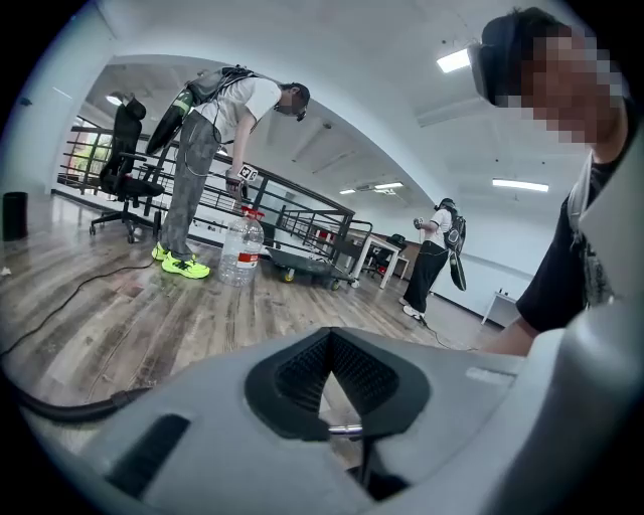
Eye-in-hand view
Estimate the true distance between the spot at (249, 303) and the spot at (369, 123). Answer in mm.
2837 mm
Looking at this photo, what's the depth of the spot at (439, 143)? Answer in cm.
246.6 cm
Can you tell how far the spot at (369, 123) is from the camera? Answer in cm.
188.4 cm
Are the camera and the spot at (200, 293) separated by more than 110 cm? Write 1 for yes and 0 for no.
0
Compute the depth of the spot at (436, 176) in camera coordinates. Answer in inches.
115.2 in
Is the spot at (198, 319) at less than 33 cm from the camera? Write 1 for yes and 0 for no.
0
